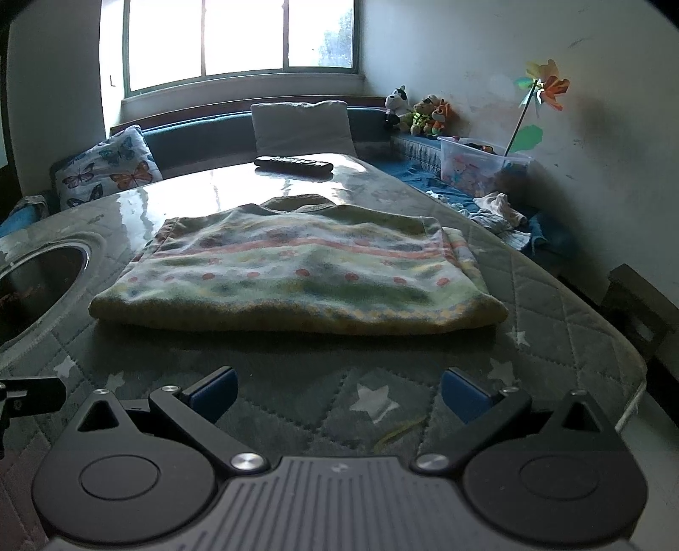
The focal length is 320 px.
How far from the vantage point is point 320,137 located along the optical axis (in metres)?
1.708

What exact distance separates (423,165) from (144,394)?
1842 mm

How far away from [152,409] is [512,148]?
1.447 m

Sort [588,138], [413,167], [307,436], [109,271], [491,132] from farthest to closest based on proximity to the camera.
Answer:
[413,167] > [491,132] > [588,138] > [109,271] > [307,436]

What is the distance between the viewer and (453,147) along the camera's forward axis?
133.1cm

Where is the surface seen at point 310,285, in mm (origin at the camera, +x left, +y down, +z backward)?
(19, -5, -213)

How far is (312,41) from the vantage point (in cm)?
211.1

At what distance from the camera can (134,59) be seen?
160.6cm

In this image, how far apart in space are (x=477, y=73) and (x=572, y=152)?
0.725 meters

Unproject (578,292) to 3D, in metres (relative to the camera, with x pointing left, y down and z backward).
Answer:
(-1.092, -0.001, -1.132)

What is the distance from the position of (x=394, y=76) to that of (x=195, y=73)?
1614 mm

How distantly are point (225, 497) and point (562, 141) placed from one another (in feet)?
5.121

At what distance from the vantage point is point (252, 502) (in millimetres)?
44

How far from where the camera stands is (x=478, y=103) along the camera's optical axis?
1.383 m

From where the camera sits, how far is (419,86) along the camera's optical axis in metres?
1.761

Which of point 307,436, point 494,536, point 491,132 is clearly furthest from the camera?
point 491,132

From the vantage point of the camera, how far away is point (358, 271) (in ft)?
0.749

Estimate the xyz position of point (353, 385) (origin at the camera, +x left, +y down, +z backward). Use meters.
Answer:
(-0.008, 0.052, -0.172)

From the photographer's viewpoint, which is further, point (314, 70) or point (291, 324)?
point (314, 70)

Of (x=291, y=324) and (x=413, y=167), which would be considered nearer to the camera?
(x=291, y=324)

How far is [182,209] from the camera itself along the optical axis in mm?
398

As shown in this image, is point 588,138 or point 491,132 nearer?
point 588,138

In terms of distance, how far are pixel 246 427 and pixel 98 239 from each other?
367mm
